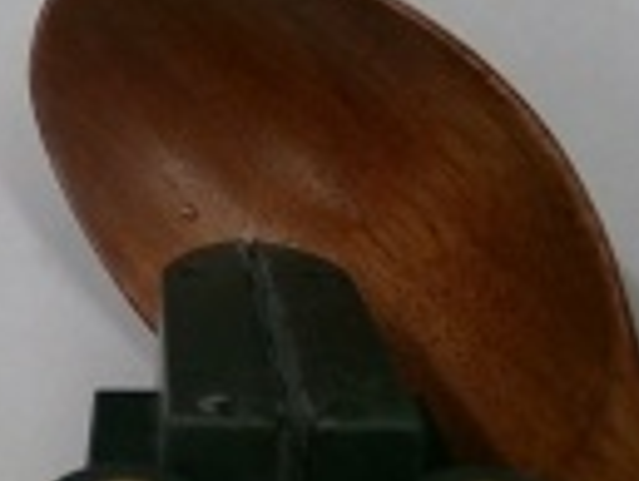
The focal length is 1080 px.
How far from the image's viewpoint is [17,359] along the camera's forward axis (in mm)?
114

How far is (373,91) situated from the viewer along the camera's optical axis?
0.098m

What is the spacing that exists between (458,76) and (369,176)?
0.011m

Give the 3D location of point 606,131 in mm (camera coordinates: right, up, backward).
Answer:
(31, 12, -127)

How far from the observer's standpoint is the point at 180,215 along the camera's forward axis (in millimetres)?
98

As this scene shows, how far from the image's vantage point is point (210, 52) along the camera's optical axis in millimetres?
99

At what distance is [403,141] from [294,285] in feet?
0.054

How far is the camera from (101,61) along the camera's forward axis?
0.329 ft

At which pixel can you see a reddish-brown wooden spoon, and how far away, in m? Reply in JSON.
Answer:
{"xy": [329, 151], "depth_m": 0.098}

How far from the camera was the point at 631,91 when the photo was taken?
0.130 m

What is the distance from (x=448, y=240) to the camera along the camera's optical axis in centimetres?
9.5

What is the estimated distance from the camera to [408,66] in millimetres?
97

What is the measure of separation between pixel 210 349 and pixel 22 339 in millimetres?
42

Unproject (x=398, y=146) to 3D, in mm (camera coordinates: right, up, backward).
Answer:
(6, 8, -97)
